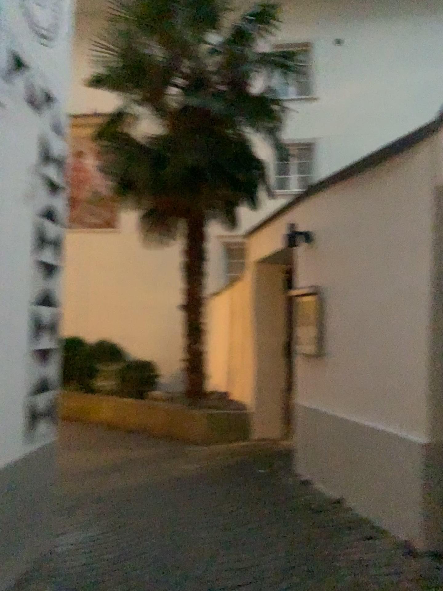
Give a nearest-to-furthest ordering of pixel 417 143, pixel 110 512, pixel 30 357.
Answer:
pixel 30 357
pixel 417 143
pixel 110 512

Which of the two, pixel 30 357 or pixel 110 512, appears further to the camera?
pixel 110 512

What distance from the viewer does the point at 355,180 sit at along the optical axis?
372 cm

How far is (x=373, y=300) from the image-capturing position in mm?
3383

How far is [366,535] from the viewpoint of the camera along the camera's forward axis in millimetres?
3006

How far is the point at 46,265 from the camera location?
10.4 feet

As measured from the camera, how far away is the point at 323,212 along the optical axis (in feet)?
13.6

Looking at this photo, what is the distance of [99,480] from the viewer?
434cm

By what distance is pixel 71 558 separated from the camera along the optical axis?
2783mm

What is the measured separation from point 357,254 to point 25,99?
7.86 ft

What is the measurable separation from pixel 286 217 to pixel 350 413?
80.0 inches

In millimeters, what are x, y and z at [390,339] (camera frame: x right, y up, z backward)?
(1089, -323, -3174)

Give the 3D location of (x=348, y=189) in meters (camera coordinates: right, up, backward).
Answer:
(0.98, 0.77, -3.80)

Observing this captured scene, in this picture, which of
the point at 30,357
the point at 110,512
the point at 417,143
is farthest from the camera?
the point at 110,512

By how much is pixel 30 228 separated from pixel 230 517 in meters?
2.32

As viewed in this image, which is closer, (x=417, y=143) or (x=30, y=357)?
(x=30, y=357)

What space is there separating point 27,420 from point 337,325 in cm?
228

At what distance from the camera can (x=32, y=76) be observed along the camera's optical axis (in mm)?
2750

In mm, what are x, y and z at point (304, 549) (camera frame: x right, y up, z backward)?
(489, -1513, -2871)

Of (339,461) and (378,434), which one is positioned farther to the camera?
(339,461)

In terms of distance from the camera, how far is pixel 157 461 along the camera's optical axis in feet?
16.3

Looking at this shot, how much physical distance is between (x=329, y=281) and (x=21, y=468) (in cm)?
255

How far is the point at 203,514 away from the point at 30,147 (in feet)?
8.70
